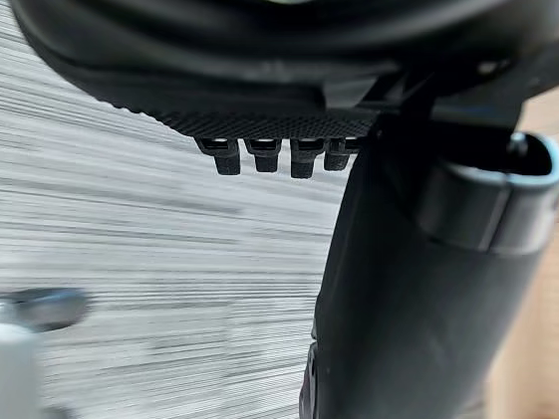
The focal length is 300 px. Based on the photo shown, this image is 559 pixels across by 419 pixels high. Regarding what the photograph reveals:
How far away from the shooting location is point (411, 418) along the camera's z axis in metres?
0.06

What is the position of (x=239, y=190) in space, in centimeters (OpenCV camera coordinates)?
(-9.3, -4.5, 69.9)

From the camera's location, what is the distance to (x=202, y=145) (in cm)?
11.4

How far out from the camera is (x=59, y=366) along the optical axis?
479mm

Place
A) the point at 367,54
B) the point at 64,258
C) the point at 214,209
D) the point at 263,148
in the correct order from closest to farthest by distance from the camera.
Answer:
the point at 367,54
the point at 263,148
the point at 64,258
the point at 214,209

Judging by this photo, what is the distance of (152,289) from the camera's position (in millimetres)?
572

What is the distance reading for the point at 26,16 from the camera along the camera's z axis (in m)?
0.04

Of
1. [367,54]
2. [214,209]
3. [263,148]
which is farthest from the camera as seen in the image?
[214,209]

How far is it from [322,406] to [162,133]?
0.64 m

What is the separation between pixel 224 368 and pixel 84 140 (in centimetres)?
53.1

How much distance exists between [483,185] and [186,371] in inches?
26.57

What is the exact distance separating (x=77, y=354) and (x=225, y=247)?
323 millimetres

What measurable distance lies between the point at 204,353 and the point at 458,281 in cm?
66.4

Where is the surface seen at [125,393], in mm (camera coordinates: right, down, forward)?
(-279, 333, 524)

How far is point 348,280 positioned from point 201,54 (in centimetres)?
4.5

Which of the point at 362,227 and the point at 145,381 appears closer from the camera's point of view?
the point at 362,227

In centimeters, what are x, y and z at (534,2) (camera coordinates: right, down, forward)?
(3.5, -2.8, 4.0)

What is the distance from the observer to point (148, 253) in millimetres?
576

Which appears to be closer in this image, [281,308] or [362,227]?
[362,227]

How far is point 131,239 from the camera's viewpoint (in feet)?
1.84

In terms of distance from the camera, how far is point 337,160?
0.13 m

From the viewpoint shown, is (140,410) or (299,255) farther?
(299,255)

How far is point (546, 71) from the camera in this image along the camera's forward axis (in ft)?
0.15
